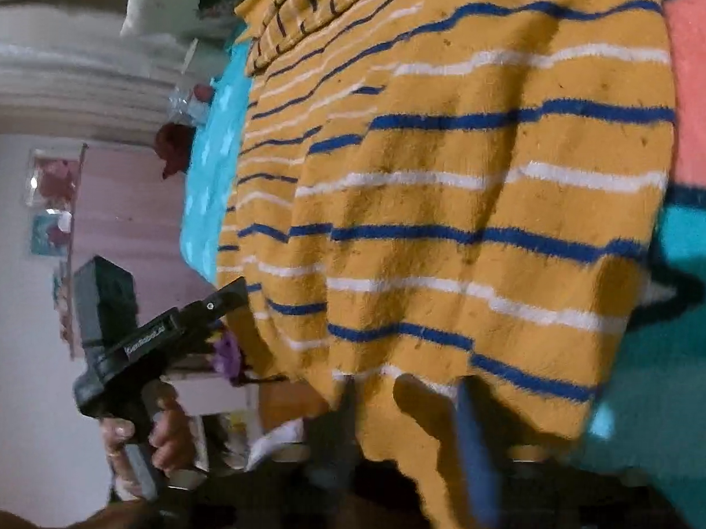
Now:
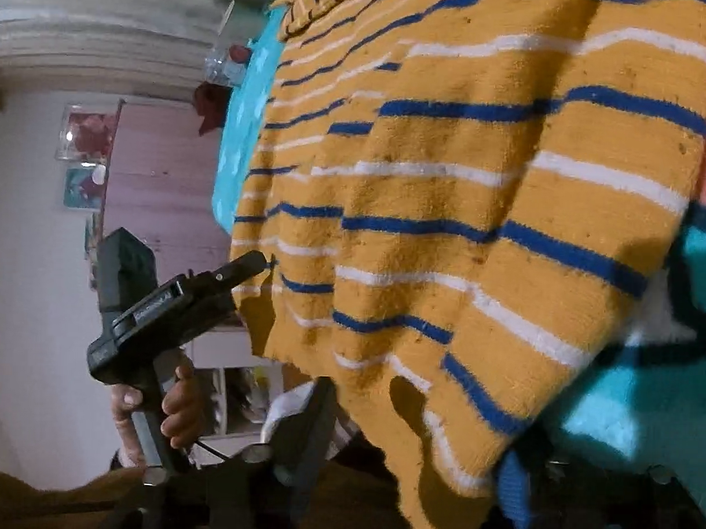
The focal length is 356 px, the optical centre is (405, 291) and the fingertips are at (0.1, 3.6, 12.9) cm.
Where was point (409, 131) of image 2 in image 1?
[403, 142]
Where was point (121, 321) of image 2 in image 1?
[109, 356]
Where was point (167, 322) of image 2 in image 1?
[160, 352]
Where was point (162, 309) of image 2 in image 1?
[156, 343]
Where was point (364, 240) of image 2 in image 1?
[358, 249]
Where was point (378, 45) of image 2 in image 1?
[350, 73]
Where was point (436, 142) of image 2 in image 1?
[427, 152]
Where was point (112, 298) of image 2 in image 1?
[93, 333]
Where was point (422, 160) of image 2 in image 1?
[415, 169]
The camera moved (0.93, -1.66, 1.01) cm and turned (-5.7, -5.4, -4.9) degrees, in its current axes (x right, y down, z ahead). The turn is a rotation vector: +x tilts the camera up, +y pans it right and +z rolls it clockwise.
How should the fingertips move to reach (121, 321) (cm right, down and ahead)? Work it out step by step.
Match in image 1: (109, 356)
Lens distortion: too large to triangulate
Depth ~ 21.7 cm
Right of the camera ~ -22.7 cm
Down from the camera ~ 2.4 cm
Offset = (right, down, depth) - fingertips = (-22.7, 2.4, 21.7) - (0.1, 3.6, 12.9) = (-22.8, -1.2, 8.8) cm
Between the fingers? no
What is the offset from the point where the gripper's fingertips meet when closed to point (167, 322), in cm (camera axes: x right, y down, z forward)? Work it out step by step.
Match in image 1: (160, 352)
Lens distortion: too large to triangulate
Depth ~ 24.1 cm
Right of the camera ~ -19.3 cm
Down from the camera ~ 2.5 cm
Offset = (right, down, depth) - fingertips = (-19.3, 2.5, 24.1) - (0.1, 3.6, 12.9) = (-19.4, -1.1, 11.2) cm
Between the fingers? no
